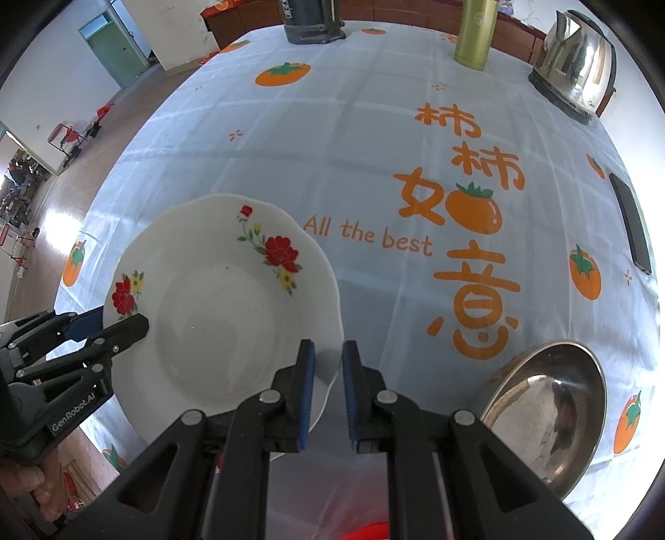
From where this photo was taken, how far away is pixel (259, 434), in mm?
I'd say 60 millimetres.
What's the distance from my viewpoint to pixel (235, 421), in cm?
6.4 centimetres from the camera.
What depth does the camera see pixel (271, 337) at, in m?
Pixel (271, 337) sits about 0.152 metres away.
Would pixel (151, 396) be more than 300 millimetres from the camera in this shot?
No.
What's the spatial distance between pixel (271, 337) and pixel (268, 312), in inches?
Somewhere around 0.6 inches.
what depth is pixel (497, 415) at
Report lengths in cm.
13.1 centimetres from the camera.
